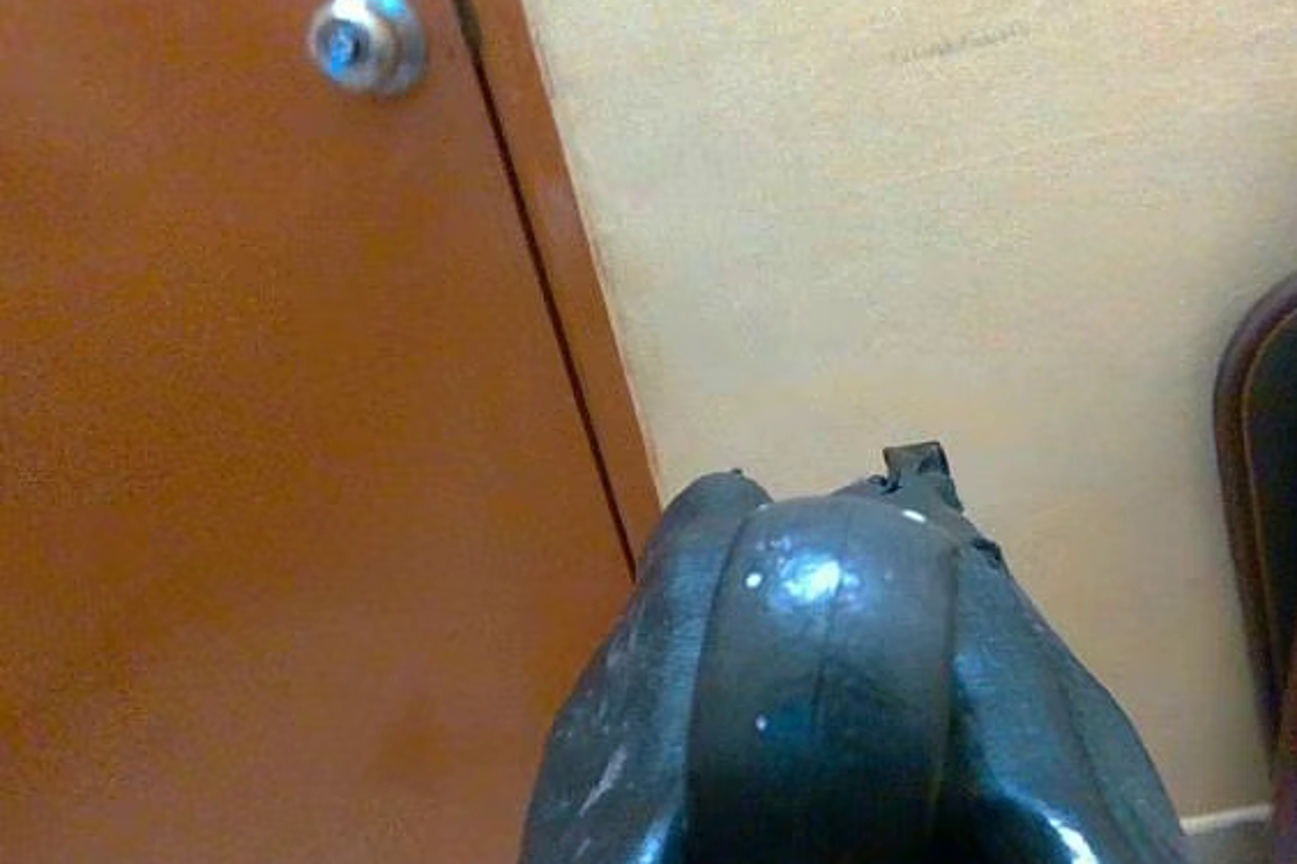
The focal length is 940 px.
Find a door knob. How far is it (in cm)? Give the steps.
Pixel: (365, 35)
Endpoints: (307, 38), (425, 38)
Apparent size = 425 - 307 = 118 px
Physical size: about 6.7 cm
Distance from the camera = focal length * physical size / apparent size = 940 * 6.7 / 118 = 53.4 cm
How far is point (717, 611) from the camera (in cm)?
6.5
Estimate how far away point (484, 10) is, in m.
0.549
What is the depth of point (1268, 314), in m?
0.617
